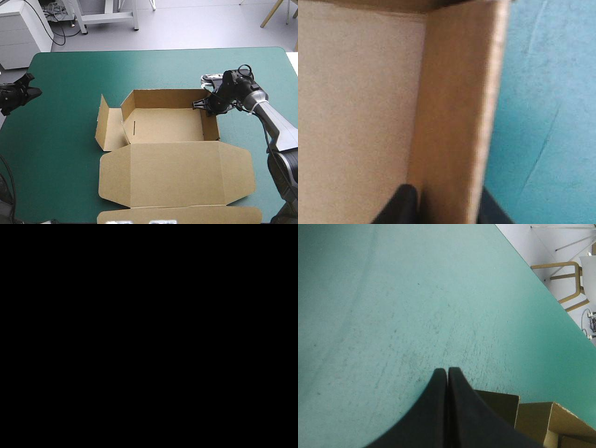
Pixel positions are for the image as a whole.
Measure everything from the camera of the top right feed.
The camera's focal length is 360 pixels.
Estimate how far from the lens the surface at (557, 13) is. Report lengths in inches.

6.6 inches.

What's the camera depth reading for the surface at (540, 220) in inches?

7.2 inches.

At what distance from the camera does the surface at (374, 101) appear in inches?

6.9 inches.

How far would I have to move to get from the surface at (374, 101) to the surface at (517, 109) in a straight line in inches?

2.7 inches.

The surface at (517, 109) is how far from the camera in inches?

6.9 inches.

